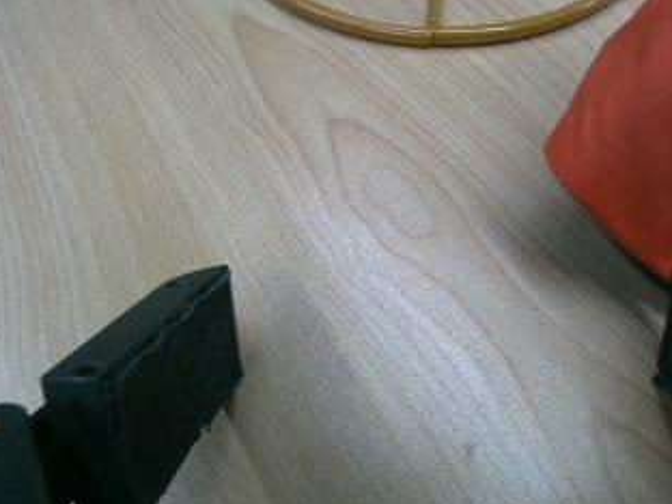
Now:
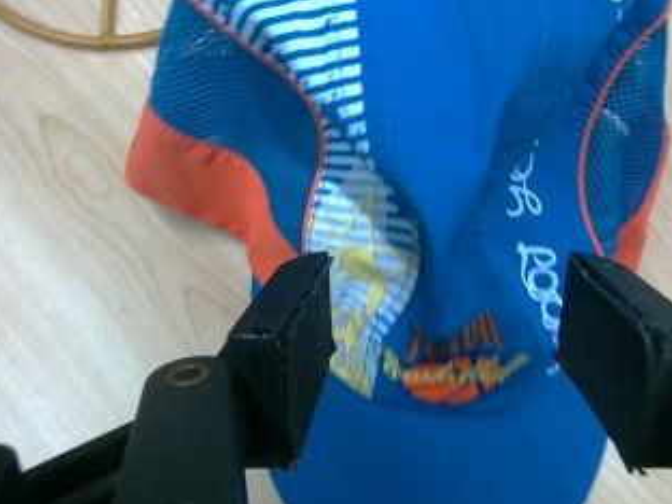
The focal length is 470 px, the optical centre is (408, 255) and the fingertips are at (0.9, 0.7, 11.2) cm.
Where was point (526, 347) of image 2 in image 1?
out of view
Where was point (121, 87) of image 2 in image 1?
[451, 89]
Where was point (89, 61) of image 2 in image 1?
[404, 58]
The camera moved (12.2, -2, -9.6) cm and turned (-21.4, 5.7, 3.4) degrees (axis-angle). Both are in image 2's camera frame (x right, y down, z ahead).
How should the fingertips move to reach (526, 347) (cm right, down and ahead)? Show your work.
Same point in image 1: out of view, so can't triangulate
Estimated depth ≈ 14.4 cm
Right of the camera = (x - centre x) · depth / focal length = (526 - 408) · 14.4 / 470 = 3.6 cm
Down from the camera = (y - centre y) · depth / focal length = (347 - 255) · 14.4 / 470 = 2.8 cm
From the fingertips = (right, down, depth) - fingertips = (3.6, 2.8, 14.4) - (0.9, 0.7, 11.2) = (2.7, 2.1, 3.2) cm
Would closing now pinch that exact spot? no
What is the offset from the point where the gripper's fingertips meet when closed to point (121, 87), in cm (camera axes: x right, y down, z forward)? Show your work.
Same point in image 1: (451, 89)
Lens distortion: small
With the camera's turn undone = (451, 89) rotated by (21.4, -5.7, -3.4) degrees = (390, -152)
Disparity in x = 390 - 121 = 269 px
Pixels from centre = 390 - 408 = -18 px
Depth = (focal length · move right - pixels from centre · move ahead) / disparity = (470 · 12.2 - (-18) · (-9.6)) / 269 = (5734 - 172.8) / 269 = 5561.2 / 269 = 20.7 cm
Right of the camera ≈ -12.8 cm
Down from the camera ≈ -7.5 cm
From the fingertips = (right, down, depth) - fingertips = (-12.8, -7.5, 20.7) - (0.9, 0.7, 11.2) = (-13.7, -8.2, 9.5) cm
Would closing now pinch that exact spot? no
